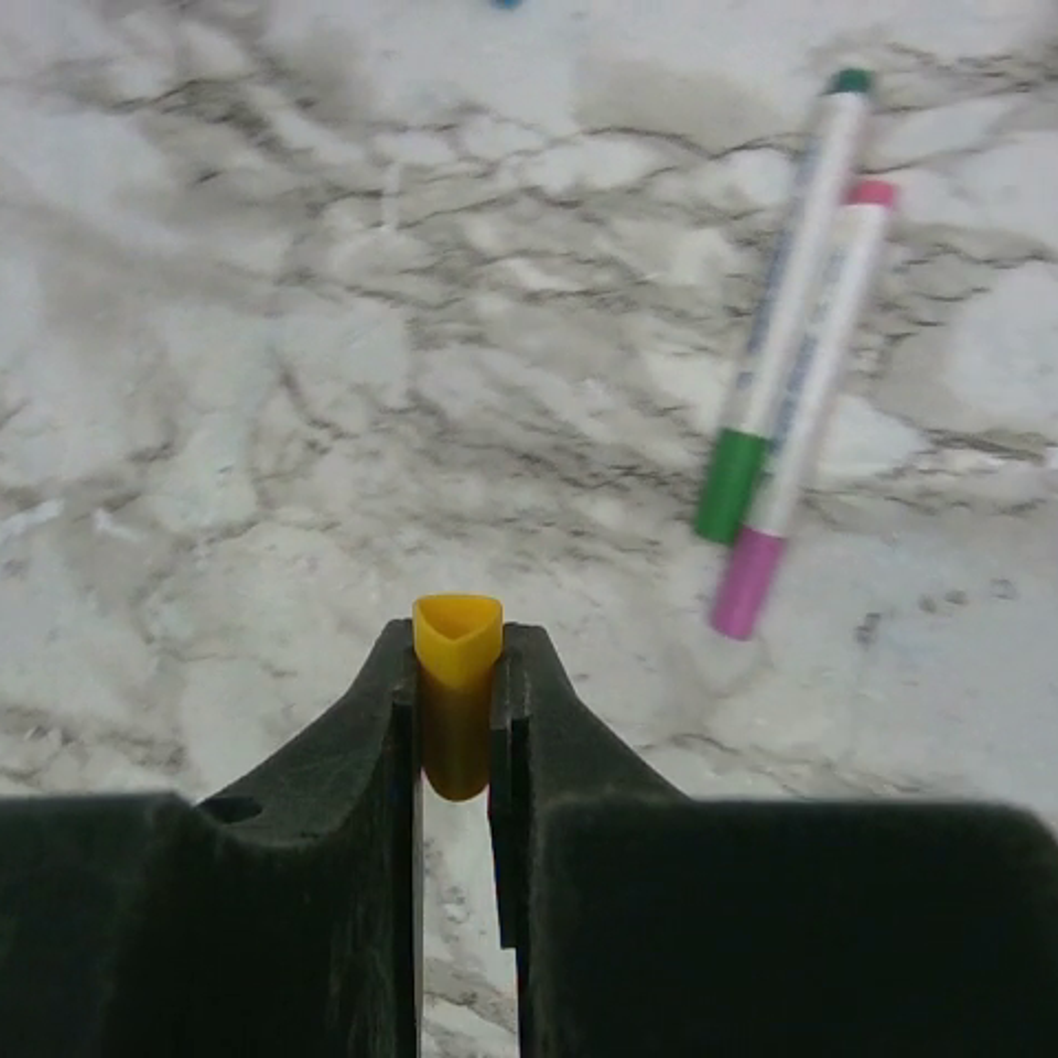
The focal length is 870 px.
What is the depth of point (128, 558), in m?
0.275
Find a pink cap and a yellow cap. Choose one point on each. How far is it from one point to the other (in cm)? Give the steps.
Pink cap: at (752, 567), depth: about 23.2 cm
Yellow cap: at (457, 629), depth: about 13.1 cm
Difference in the image plane: about 7.3 cm
Depth difference = 23.2 - 13.1 = 10.1 cm
Straight-line distance = sqrt(difference in the image plane^2 + depth difference^2) = sqrt(7.3^2 + 10.1^2) = 12.5 cm
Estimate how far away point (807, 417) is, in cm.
22.8
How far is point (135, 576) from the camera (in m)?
0.275
